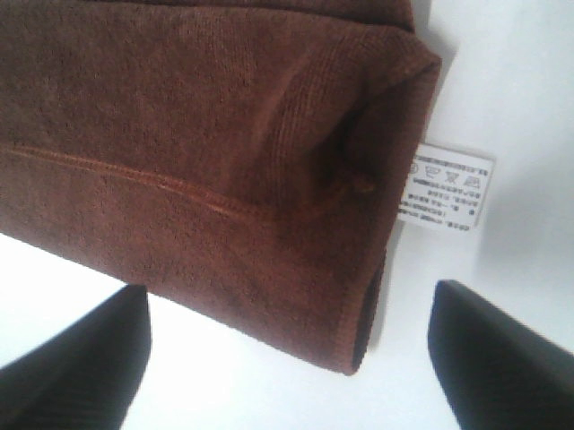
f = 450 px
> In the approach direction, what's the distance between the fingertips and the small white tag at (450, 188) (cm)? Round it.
3 centimetres
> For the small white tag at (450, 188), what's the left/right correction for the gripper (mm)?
52 millimetres right
